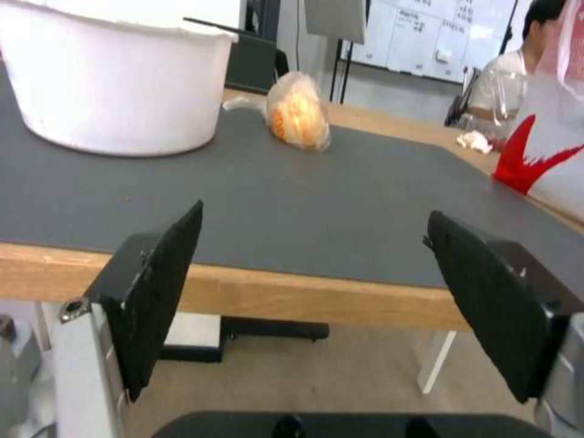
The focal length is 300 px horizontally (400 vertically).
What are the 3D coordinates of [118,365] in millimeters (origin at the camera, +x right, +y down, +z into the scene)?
(-44, 28, 74)

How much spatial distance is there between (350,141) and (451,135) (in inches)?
16.84

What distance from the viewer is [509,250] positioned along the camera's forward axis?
9.2 centimetres

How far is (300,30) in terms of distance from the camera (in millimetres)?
2691

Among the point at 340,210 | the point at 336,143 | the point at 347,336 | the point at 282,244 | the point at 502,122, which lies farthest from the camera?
the point at 347,336

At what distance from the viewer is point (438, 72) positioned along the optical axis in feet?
9.404

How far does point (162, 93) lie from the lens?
0.772ft

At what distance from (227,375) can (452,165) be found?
0.931 metres

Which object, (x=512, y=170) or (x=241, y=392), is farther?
(x=241, y=392)

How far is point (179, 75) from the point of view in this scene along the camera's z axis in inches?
9.42

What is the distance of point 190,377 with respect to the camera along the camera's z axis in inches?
41.40

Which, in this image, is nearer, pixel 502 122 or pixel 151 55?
pixel 151 55

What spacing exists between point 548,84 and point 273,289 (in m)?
0.464

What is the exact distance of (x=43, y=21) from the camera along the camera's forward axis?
0.649 ft

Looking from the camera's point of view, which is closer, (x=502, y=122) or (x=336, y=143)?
(x=336, y=143)

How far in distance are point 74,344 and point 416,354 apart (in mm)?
1484

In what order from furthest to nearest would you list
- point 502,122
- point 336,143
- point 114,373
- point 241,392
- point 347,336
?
point 347,336, point 241,392, point 502,122, point 336,143, point 114,373

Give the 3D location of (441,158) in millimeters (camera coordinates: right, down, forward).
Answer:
(254, -79, 498)

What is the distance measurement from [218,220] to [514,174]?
0.480m

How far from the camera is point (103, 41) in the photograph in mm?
208

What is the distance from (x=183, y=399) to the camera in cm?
99.0

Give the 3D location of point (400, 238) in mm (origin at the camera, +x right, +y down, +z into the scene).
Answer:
(90, 11, 243)

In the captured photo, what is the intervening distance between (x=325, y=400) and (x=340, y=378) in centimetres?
11.2
